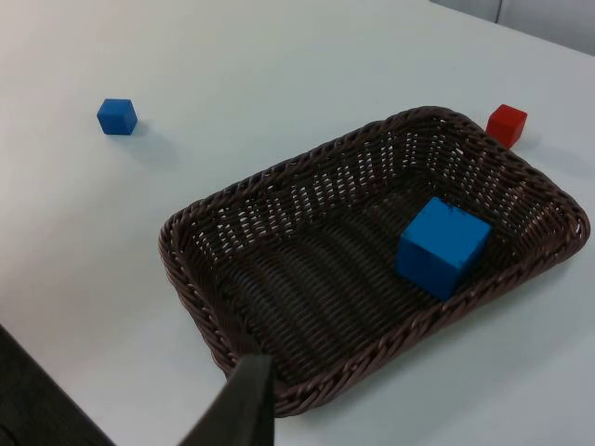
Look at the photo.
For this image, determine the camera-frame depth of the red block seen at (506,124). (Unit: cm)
57 centimetres
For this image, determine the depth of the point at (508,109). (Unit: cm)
58 centimetres
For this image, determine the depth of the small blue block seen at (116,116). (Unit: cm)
61 centimetres
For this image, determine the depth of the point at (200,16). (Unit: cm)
79 centimetres
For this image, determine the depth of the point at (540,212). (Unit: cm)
46 centimetres
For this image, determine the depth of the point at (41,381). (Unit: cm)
44 centimetres
